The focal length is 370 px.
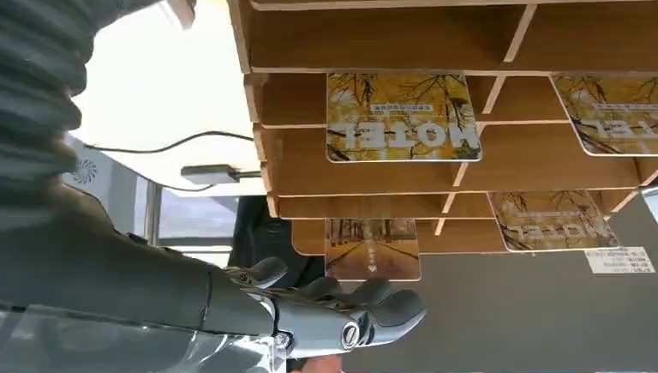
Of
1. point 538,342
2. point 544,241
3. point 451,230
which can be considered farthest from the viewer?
point 538,342

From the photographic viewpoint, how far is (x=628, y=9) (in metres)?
0.15

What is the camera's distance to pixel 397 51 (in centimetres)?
14.7

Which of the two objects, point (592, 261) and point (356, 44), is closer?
point (356, 44)

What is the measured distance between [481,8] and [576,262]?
1.121ft

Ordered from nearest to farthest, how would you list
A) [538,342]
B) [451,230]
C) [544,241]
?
[544,241] → [451,230] → [538,342]

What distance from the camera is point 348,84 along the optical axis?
143 mm

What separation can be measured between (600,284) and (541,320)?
7.9 centimetres

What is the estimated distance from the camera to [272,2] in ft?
0.41

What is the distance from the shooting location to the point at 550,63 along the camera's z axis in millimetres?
144

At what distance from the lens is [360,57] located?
145 mm

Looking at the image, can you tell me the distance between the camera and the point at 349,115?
13.6 centimetres

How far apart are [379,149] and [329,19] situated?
0.214ft

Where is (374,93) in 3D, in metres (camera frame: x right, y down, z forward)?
(0.017, -0.035, 0.140)

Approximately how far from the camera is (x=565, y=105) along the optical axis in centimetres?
13.6

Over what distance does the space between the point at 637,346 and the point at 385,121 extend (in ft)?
1.24

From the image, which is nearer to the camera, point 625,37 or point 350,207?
point 625,37

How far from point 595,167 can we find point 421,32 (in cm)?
12.7

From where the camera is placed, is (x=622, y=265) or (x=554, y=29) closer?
(x=554, y=29)

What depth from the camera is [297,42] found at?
0.15 meters

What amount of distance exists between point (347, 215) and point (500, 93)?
106 mm

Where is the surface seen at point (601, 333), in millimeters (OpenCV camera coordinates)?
(259, 140, 347)

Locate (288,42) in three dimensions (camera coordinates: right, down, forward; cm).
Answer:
(-1.6, -5.8, 14.9)
